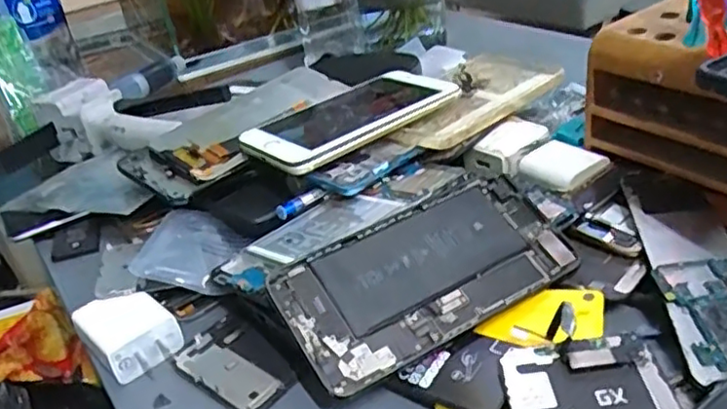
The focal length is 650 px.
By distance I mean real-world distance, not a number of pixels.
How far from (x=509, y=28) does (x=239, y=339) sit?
453 mm

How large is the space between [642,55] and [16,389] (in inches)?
28.54

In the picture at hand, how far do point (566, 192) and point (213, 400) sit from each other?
23.5 cm

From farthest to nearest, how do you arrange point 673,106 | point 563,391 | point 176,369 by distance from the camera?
point 673,106, point 176,369, point 563,391

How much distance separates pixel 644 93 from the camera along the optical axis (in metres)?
0.403

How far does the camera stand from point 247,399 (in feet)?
1.063

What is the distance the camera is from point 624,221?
14.80 inches

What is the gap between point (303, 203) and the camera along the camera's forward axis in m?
0.412

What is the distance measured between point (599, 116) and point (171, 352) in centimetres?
29.4

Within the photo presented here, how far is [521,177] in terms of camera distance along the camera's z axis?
0.421m

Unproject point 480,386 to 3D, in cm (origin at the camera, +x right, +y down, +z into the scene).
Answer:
(5.3, 8.1, 29.4)

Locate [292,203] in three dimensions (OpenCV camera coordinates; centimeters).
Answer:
(-4.4, -0.1, 40.9)

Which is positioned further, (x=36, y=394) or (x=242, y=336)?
(x=36, y=394)

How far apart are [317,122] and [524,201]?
170 mm

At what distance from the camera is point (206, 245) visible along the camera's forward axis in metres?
0.408

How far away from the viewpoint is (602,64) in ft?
1.290

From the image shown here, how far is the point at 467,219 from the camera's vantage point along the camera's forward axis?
358 millimetres

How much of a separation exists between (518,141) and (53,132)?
14.52 inches

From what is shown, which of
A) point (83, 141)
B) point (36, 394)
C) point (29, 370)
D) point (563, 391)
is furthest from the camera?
point (29, 370)

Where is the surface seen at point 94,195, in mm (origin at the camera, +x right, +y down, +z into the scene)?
(-191, -7, 464)

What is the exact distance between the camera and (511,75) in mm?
537

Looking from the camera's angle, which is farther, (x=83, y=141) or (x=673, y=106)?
(x=83, y=141)

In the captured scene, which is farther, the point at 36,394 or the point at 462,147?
the point at 36,394
